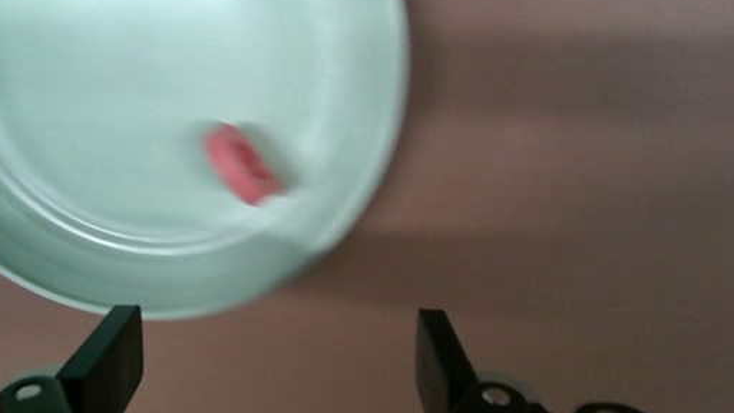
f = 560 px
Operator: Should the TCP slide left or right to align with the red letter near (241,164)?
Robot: The side of the gripper that the red letter near (241,164) is on is the left.
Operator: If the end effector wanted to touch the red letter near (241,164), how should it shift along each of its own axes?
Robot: The TCP reaches the red letter near (241,164) after a tool-frame translation of 1.7cm to the left, 4.6cm up and 5.1cm forward.
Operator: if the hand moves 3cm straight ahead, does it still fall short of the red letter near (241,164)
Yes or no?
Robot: yes
